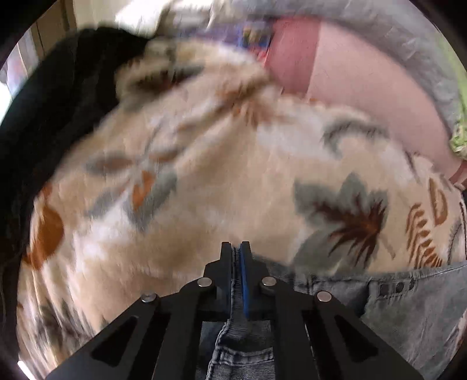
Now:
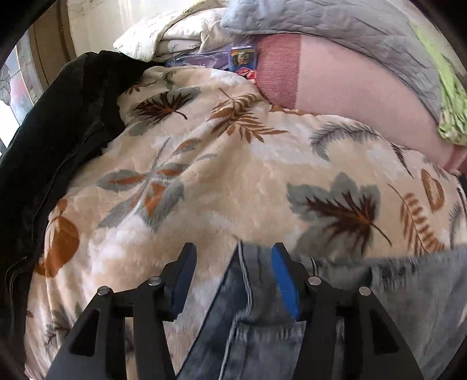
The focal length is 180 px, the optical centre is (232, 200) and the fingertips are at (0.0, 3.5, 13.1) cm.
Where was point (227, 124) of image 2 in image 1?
[232, 106]
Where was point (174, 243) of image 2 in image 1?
[162, 243]
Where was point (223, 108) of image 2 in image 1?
[228, 88]
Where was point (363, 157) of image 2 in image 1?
[376, 158]
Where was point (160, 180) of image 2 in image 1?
[151, 167]
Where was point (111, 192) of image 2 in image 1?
[98, 178]
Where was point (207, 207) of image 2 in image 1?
[203, 201]
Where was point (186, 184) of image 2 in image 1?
[180, 174]
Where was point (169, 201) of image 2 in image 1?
[159, 193]
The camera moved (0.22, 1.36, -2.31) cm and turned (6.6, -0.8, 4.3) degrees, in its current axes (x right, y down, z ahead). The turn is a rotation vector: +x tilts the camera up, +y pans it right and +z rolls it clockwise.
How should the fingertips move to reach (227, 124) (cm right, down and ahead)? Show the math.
Match in image 1: (232, 106)
Lens distortion: too large to triangulate
Estimated depth ≈ 24.8 cm
Right of the camera ≈ -0.7 cm
Down from the camera ≈ -11.2 cm
From the fingertips = (right, down, depth) − fingertips = (-0.7, -11.2, 24.8) − (0.0, 3.5, 13.1) = (-0.7, -14.7, 11.7) cm
If I closed now, would that point be between the fingertips? no
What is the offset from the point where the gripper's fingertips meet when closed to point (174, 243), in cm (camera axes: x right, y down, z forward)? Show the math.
Match in image 1: (162, 243)
Lens distortion: small
Corrected for the turn = (162, 243) rotated by (-6.6, 0.8, -4.3) degrees = (167, 271)
Shift in y = 271 − 243 = 28 px
Pixels from centre = 271 − 200 = 71 px
Depth = (focal length × move down − pixels from centre × move ahead) / shift = (180 × 1.36 − 71 × (-2.31)) / 28 = (244.8 − (-164.01)) / 28 = 408.81 / 28 = 14.6 cm
Right of the camera ≈ -5.0 cm
Down from the camera ≈ 3.7 cm
From the fingertips = (right, down, depth) − fingertips = (-5.0, 3.7, 14.6) − (0.0, 3.5, 13.1) = (-5.0, 0.2, 1.5) cm
If I closed now, would that point be between the fingertips? no
